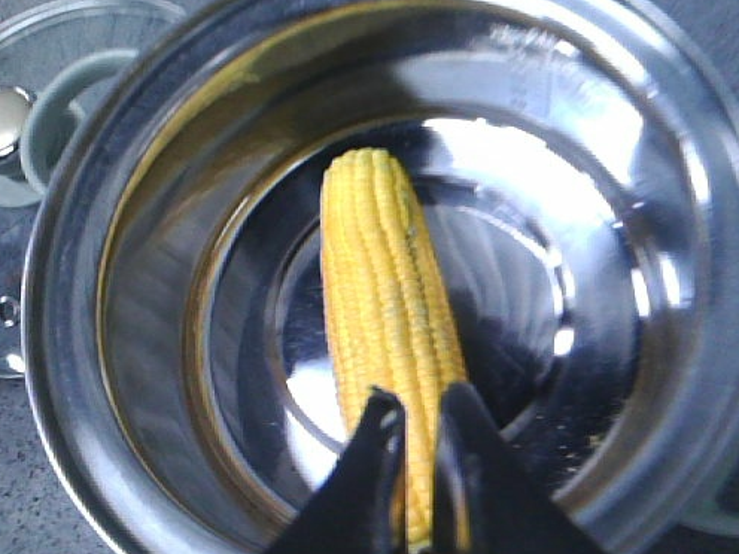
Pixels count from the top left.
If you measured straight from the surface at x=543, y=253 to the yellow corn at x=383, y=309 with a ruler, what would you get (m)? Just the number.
0.088
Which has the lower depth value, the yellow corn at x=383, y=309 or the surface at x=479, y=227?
yellow corn at x=383, y=309
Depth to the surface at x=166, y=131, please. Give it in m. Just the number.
0.293
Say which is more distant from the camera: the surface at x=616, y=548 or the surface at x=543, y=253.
surface at x=543, y=253
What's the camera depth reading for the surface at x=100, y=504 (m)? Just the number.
0.228
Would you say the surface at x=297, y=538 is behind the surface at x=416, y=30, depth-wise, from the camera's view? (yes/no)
no
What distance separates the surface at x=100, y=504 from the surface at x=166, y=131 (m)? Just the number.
0.141
